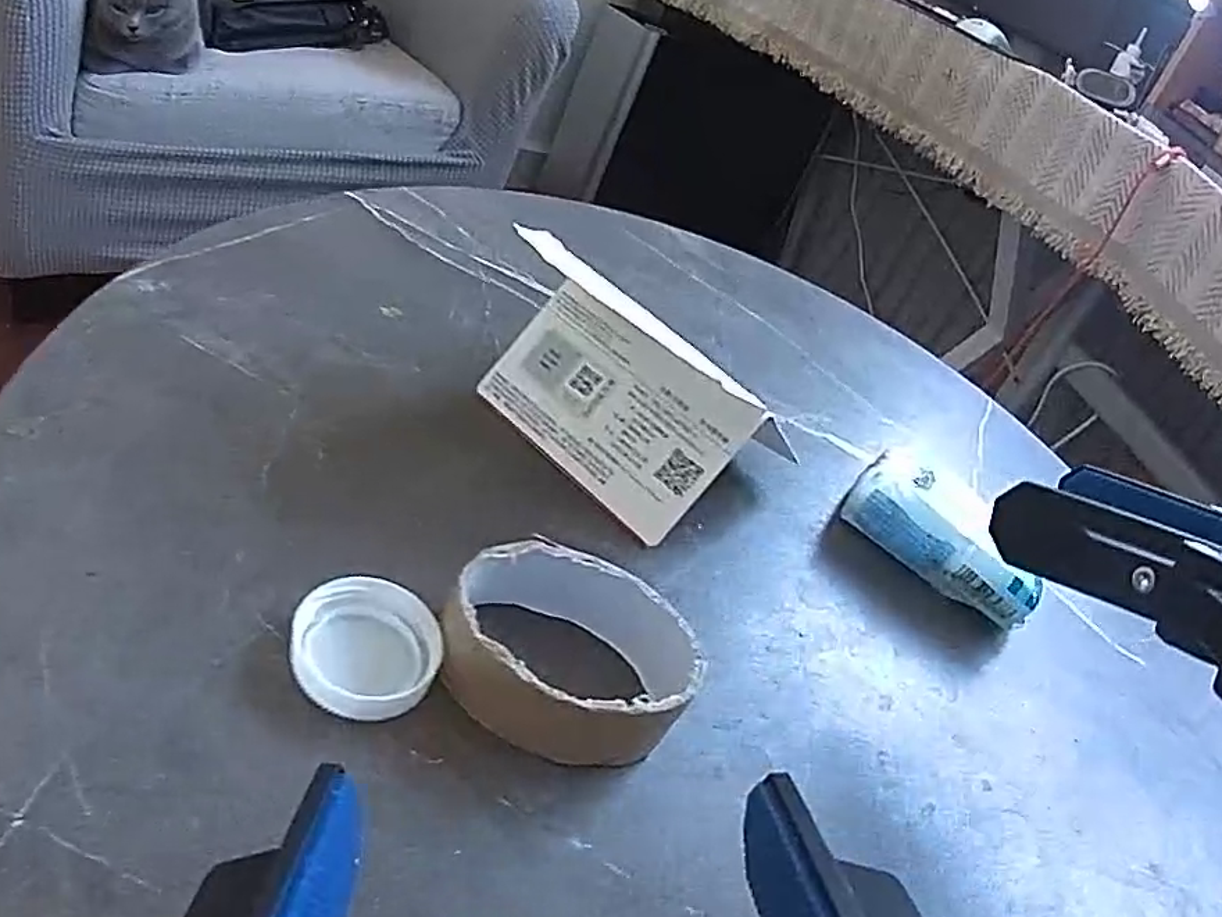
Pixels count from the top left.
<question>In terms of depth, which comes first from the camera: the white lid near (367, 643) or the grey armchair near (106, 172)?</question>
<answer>I'd say the white lid.</answer>
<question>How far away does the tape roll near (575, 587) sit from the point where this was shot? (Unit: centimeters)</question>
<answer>The depth is 19.5 cm.</answer>
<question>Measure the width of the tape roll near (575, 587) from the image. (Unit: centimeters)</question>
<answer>Somewhere near 5.1 cm.</answer>
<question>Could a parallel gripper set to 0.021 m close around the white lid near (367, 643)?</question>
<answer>No</answer>
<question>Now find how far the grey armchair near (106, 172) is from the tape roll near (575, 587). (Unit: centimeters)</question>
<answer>Just about 90.7 cm.</answer>
